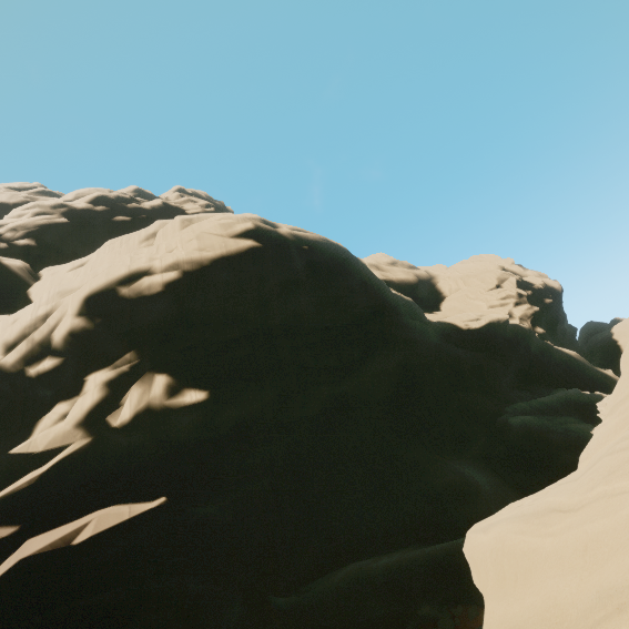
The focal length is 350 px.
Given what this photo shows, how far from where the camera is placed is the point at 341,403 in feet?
95.6

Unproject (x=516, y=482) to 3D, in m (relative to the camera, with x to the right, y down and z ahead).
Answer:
(17.81, 14.80, 30.24)

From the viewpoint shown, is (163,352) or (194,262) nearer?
(163,352)

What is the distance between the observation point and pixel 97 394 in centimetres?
2243

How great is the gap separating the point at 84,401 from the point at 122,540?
8431mm

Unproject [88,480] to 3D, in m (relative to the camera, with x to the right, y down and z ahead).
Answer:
(-13.10, 9.70, 20.61)

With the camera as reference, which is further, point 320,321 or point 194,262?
point 320,321

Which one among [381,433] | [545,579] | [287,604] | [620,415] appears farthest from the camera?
[381,433]

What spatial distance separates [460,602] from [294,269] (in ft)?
92.1

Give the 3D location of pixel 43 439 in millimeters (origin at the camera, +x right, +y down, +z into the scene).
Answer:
(-15732, 7349, 20854)

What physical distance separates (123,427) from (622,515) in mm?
23276

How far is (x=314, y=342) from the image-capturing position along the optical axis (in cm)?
3086

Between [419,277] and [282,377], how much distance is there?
5200 centimetres

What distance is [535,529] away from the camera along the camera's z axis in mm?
7332

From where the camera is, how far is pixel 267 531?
67.4 feet

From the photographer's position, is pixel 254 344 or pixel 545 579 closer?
pixel 545 579

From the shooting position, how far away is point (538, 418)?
3087cm

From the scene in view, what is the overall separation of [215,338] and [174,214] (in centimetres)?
3493

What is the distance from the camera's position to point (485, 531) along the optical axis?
901 centimetres

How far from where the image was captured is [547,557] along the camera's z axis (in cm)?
645

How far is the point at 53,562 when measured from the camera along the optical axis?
54.9 ft

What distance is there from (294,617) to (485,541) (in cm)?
1656

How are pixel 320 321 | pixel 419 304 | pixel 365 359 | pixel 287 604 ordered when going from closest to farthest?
pixel 287 604, pixel 365 359, pixel 320 321, pixel 419 304
